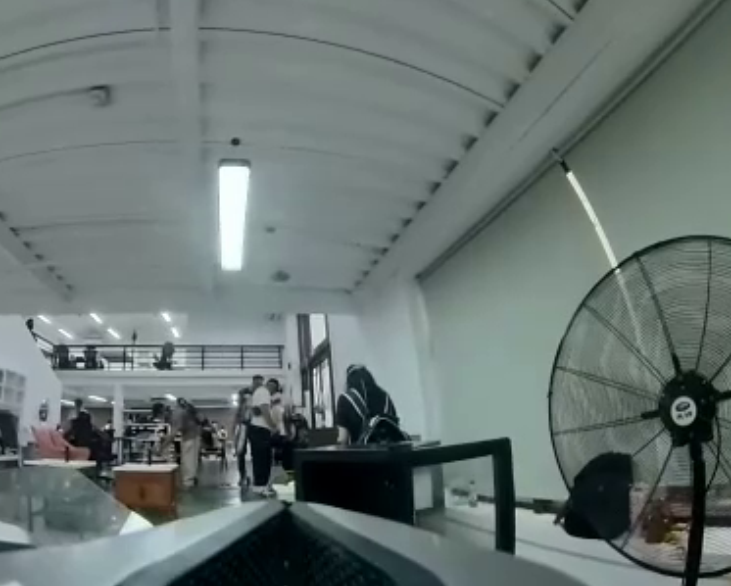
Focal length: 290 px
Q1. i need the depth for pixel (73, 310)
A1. The depth of pixel (73, 310) is 2606 mm.

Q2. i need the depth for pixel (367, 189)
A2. The depth of pixel (367, 189) is 2469 mm.

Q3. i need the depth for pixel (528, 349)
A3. The depth of pixel (528, 349) is 2063 mm.

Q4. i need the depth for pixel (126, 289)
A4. The depth of pixel (126, 289) is 2914 mm.

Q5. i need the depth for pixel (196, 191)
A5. The depth of pixel (196, 191) is 2015 mm.

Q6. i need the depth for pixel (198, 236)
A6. The depth of pixel (198, 236) is 2485 mm.

